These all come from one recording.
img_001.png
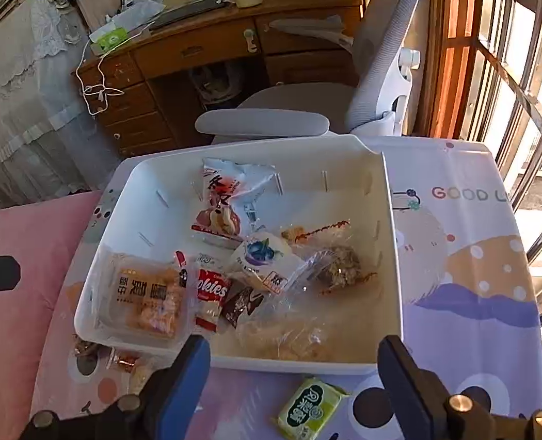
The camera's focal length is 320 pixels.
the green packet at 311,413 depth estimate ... 10 in.
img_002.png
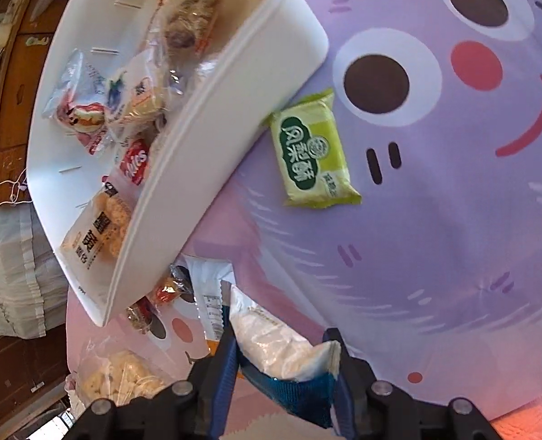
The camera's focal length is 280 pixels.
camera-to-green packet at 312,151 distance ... 6 in.
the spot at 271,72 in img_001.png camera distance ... 42 in.
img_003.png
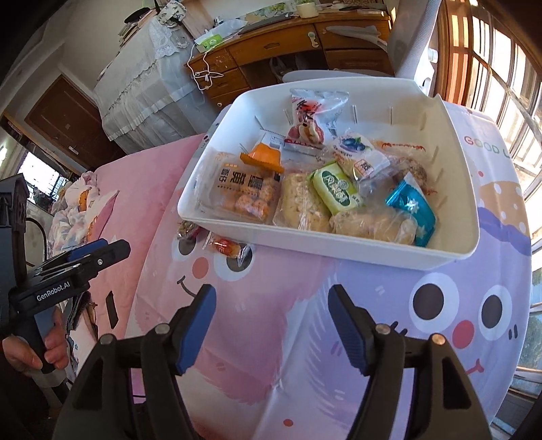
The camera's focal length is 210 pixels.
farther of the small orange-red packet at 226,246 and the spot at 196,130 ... The spot at 196,130.
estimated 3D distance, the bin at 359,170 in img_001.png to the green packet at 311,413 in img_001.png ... 11 in.
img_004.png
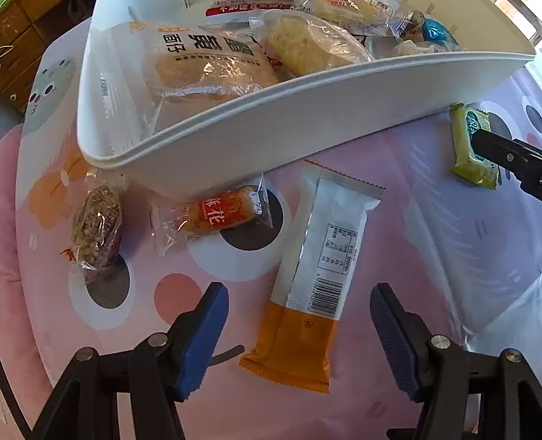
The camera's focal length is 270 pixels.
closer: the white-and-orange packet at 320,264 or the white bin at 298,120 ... The white bin.
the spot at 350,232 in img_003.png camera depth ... 7 in.
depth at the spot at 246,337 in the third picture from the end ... 4 in.
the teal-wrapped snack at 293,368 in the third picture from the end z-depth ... 4 in.
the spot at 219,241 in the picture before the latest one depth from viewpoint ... 11 in.
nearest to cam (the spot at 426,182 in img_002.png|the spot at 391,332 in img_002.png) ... The spot at 426,182 in img_002.png.
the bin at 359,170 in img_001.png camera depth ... 15 in.
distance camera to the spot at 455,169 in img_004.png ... 7 in.
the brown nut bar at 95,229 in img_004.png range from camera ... 6 in.
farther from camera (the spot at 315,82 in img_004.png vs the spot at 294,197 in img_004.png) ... The spot at 294,197 in img_004.png.
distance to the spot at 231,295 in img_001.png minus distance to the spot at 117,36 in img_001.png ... -28 in.
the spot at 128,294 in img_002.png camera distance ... 8 in.
